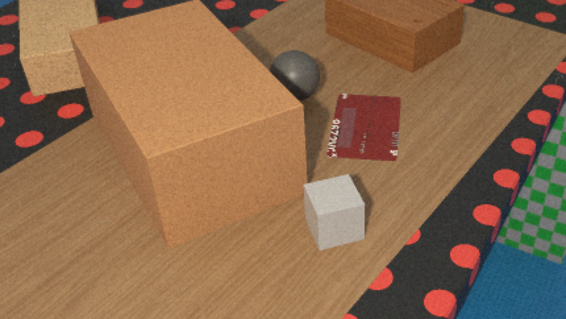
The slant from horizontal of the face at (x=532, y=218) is 90 deg.
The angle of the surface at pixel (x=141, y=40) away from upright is 90 deg.
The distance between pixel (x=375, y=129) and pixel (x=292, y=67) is 8.4 cm.
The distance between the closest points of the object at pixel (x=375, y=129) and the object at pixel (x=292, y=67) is 2.0 cm.
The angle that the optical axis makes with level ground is 39 deg.
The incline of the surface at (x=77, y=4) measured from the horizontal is 0 deg.
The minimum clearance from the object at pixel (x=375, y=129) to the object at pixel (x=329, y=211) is 5.5 cm.
